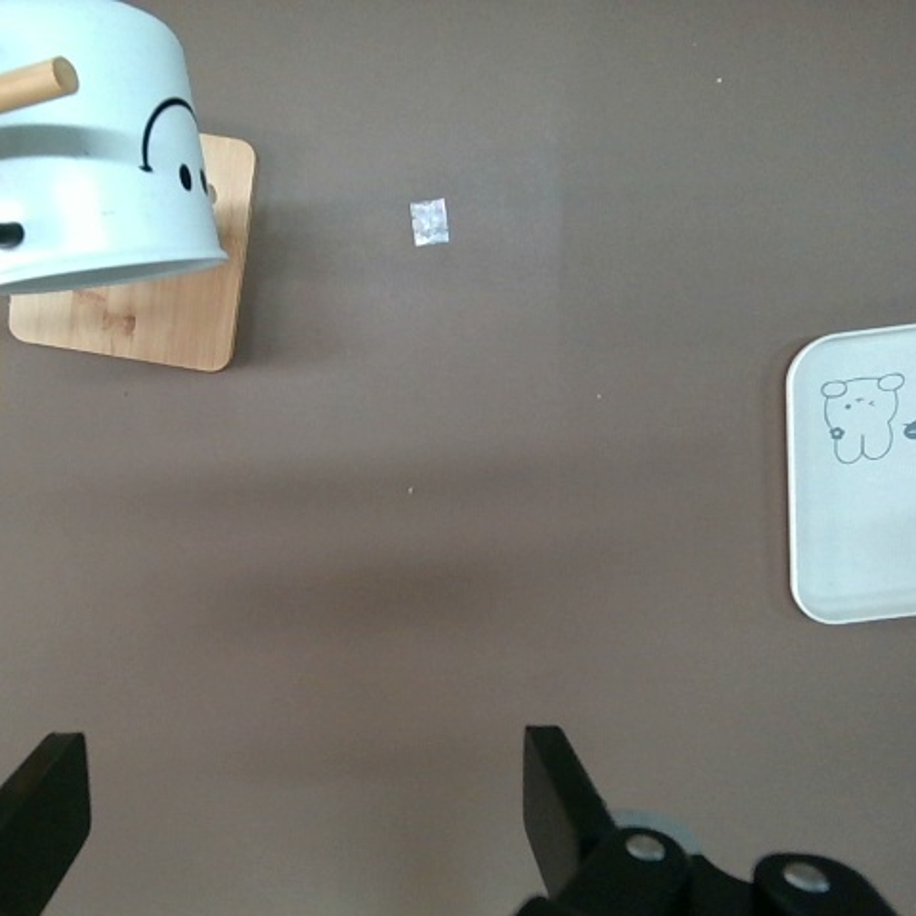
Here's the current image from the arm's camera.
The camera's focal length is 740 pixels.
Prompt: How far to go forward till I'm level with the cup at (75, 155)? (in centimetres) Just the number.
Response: 9.0

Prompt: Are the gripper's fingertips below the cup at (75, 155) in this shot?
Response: yes

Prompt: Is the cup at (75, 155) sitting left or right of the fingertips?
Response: left

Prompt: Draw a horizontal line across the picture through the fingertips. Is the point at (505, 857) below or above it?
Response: below

